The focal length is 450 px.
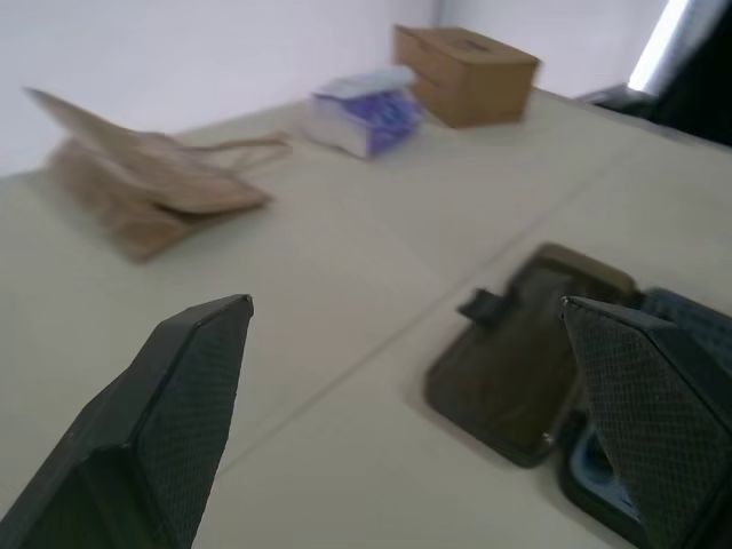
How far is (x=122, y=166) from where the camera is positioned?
0.390 meters

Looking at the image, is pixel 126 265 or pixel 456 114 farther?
pixel 456 114

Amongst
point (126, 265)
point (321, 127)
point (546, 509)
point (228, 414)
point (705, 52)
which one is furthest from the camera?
point (705, 52)

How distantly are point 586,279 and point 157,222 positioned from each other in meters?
0.366

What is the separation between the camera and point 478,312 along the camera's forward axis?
1.090 ft

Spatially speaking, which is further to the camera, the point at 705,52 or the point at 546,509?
the point at 705,52

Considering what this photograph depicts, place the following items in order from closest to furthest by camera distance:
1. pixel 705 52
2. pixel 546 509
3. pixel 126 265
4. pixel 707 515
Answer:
pixel 707 515 → pixel 546 509 → pixel 126 265 → pixel 705 52

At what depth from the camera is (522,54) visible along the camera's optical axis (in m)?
0.654

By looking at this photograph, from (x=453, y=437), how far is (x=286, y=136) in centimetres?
42.9

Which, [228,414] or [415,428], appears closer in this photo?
[228,414]

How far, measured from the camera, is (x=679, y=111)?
84.5 centimetres

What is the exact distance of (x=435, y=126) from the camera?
628 millimetres

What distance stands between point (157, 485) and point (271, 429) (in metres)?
0.208

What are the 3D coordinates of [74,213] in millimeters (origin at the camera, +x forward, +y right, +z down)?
(406, -266, -57)

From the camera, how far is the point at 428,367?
0.299 meters

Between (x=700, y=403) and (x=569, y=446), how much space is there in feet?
0.719

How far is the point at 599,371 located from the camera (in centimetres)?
8.8

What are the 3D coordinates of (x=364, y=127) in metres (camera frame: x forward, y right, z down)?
(0.520, -0.003, -0.172)

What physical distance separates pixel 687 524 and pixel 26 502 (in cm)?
8.7

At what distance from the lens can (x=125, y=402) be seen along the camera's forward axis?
0.061 m

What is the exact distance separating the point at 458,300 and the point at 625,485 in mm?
277

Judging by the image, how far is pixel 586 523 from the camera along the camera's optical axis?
227 mm

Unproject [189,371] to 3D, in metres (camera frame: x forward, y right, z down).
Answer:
(0.070, -0.028, 0.015)
